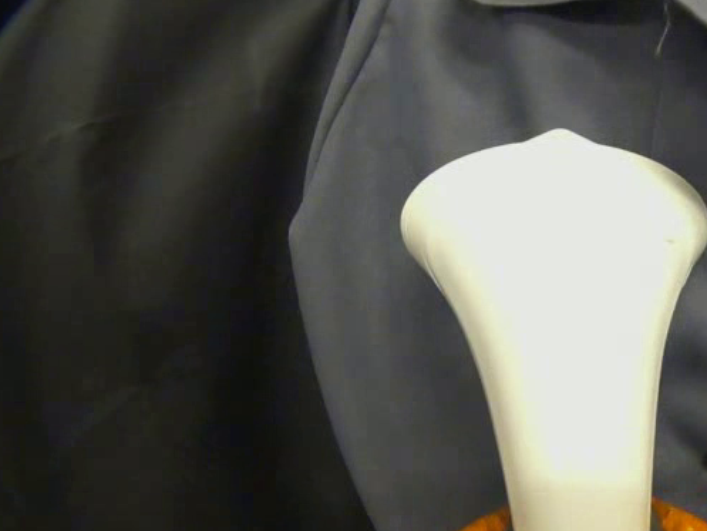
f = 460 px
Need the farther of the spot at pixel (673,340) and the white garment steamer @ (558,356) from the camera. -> the spot at pixel (673,340)
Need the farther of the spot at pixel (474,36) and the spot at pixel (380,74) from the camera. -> the spot at pixel (380,74)
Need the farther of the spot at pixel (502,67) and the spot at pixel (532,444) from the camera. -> the spot at pixel (502,67)
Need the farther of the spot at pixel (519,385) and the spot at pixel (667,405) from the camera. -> the spot at pixel (667,405)
